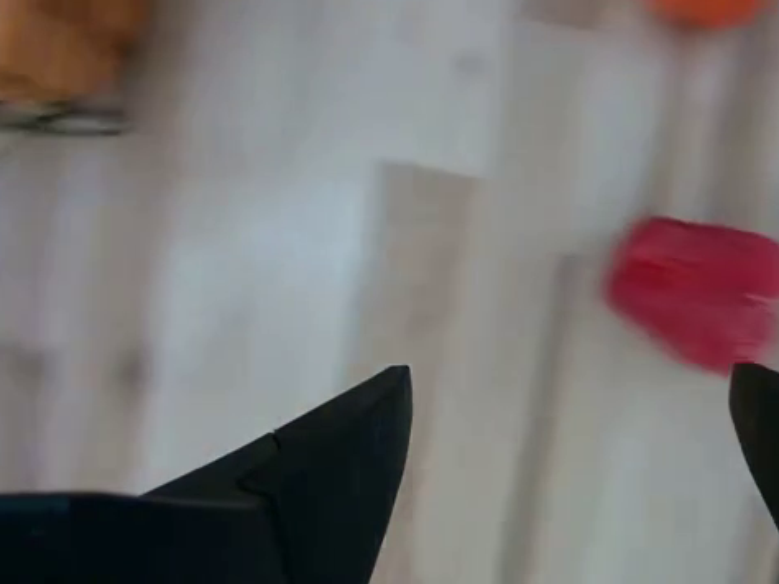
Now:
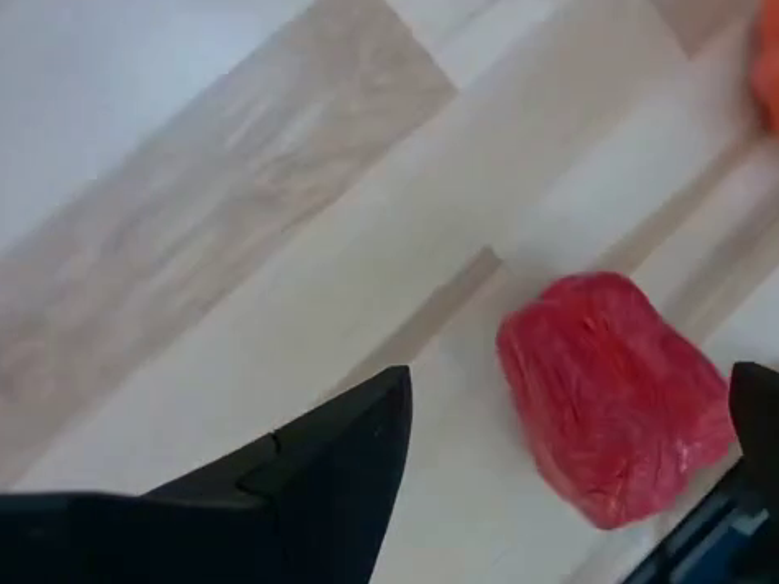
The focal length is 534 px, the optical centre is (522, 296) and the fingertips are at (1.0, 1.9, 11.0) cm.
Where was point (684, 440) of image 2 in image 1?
[767, 296]
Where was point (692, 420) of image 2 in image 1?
[763, 281]
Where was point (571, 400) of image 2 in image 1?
[670, 318]
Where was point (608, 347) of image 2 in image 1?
[677, 270]
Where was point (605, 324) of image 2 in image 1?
[666, 257]
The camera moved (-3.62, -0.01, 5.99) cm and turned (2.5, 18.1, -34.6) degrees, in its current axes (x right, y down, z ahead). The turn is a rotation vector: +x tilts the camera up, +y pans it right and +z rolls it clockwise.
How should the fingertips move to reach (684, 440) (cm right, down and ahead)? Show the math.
Same point in image 1: (767, 296)
Lens distortion: small
Without the rotation = (767, 296) rotated by (-2.5, -18.1, 34.6) degrees = (548, 399)
Parallax in x = 548 - 684 = -136 px
Pixels from centre = 548 - 522 = 26 px
Depth = (focal length × move right - pixels from centre × move ahead) / parallax = (534 × (-3.62) - 26 × 5.99) / (-136) = (-1933.08 - 155.74) / (-136) = -2088.82 / (-136) = 15.4 cm
Right of the camera = (x - centre x) × depth / focal length = (684 - 522) × 15.4 / 534 = 4.7 cm
Down from the camera = (y - centre y) × depth / focal length = (440 - 296) × 15.4 / 534 = 4.2 cm
From the fingertips = (right, down, depth) - fingertips = (4.7, 4.2, 15.4) - (1.0, 1.9, 11.0) = (3.7, 2.3, 4.4) cm
Between the fingers? no
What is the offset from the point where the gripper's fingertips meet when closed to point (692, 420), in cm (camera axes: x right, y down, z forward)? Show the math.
Same point in image 1: (763, 281)
Lens distortion: small
Without the rotation = (763, 281) rotated by (-2.5, -18.1, 34.6) degrees = (552, 385)
Parallax in x = 552 - 692 = -140 px
Pixels from centre = 552 - 522 = 30 px
Depth = (focal length × move right - pixels from centre × move ahead) / parallax = (534 × (-3.62) - 30 × 5.99) / (-140) = (-1933.08 - 179.7) / (-140) = -2112.78 / (-140) = 15.1 cm
Right of the camera = (x - centre x) × depth / focal length = (692 - 522) × 15.1 / 534 = 4.8 cm
Down from the camera = (y - centre y) × depth / focal length = (420 - 296) × 15.1 / 534 = 3.5 cm
From the fingertips = (right, down, depth) - fingertips = (4.8, 3.5, 15.1) - (1.0, 1.9, 11.0) = (3.8, 1.6, 4.1) cm
Between the fingers? no
